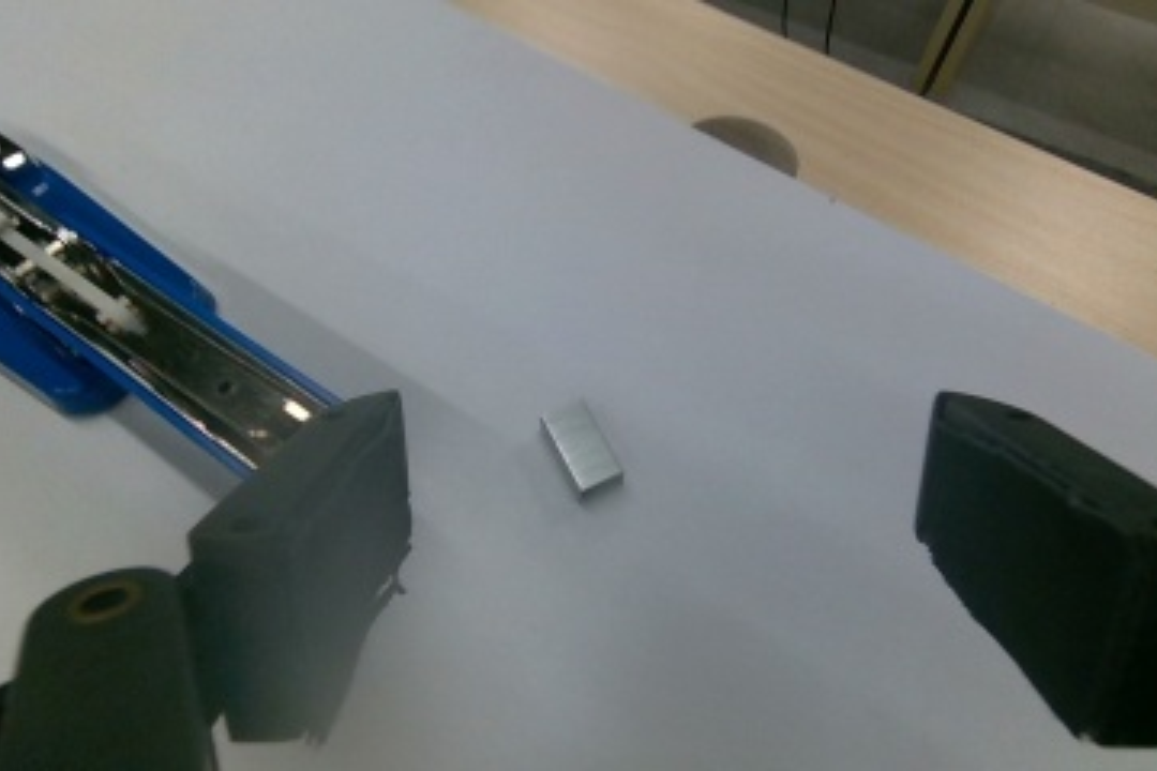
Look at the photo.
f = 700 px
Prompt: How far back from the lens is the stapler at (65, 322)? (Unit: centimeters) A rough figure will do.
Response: It's roughly 17 cm from the lens.

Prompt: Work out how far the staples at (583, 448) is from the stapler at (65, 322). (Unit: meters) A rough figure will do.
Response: That's roughly 0.13 m.

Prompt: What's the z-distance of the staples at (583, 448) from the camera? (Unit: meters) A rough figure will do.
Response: Roughly 0.18 m from the viewpoint.

